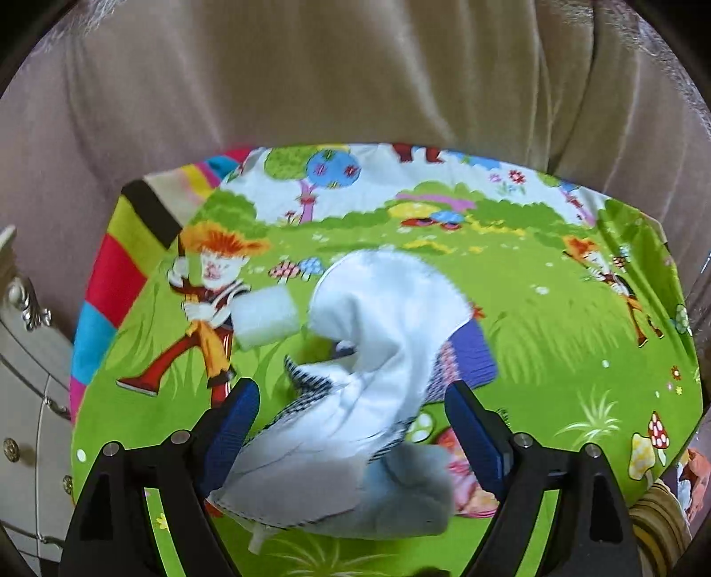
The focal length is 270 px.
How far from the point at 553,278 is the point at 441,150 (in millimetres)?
329

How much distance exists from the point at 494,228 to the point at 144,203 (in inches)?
18.82

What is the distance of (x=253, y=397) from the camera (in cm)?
10.5

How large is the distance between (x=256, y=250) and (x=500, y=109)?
50.1cm

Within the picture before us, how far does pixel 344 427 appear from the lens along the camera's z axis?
4.54 inches

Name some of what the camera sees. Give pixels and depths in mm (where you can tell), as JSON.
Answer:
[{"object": "checked fabric", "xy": [307, 386], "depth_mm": 133}, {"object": "white cloth", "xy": [391, 320], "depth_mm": 140}, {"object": "bright green cartoon cloth", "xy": [556, 337], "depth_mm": 231}, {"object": "purple knit", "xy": [476, 351], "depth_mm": 202}, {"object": "white sponge block", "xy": [267, 318], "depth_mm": 226}, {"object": "white dresser", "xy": [27, 400]}]

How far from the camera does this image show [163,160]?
0.334 metres

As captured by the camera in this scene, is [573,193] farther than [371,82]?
Yes

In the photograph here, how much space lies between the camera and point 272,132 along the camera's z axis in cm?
41.0

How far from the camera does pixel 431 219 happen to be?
0.388m

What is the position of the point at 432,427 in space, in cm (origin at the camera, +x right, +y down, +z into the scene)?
(6.0, 8.9, 18.1)

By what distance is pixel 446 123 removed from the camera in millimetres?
403

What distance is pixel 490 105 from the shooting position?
354 millimetres

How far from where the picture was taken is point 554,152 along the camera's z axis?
42.0 centimetres

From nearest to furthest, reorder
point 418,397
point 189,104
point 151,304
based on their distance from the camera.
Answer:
point 418,397, point 151,304, point 189,104

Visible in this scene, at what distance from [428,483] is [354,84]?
19.79 inches

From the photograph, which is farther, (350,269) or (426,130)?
(426,130)

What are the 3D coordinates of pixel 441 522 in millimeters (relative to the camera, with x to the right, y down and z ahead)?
(47, 113, 105)
